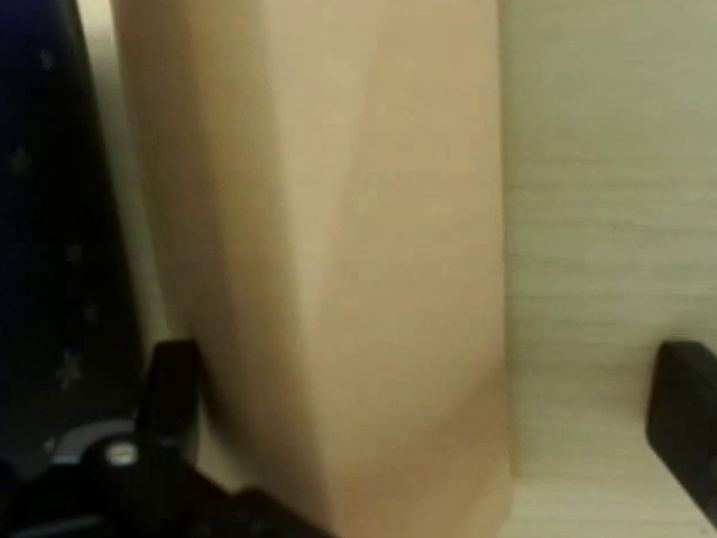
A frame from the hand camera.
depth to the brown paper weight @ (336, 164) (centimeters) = 11.9
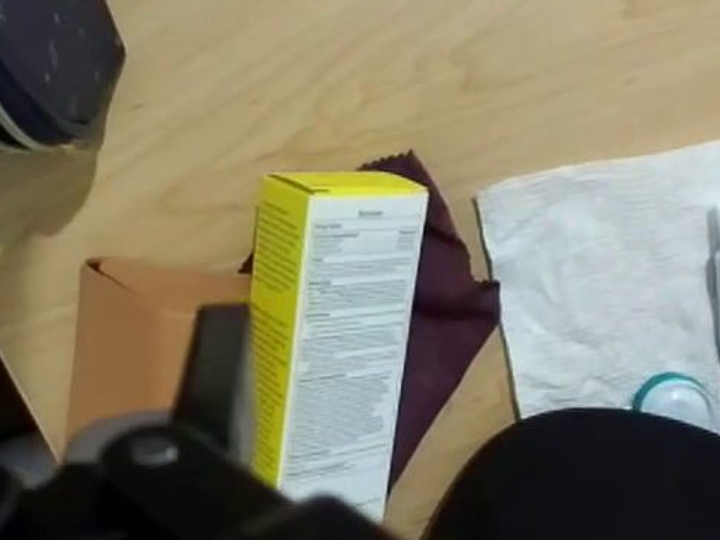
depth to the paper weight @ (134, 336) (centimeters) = 38.0
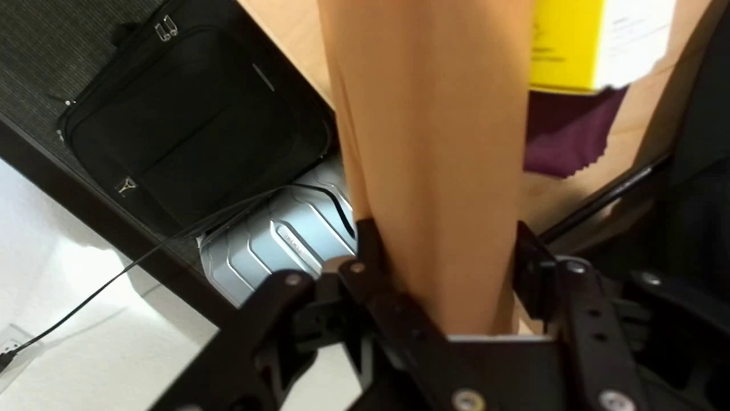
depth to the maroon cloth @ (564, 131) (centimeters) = 17.7
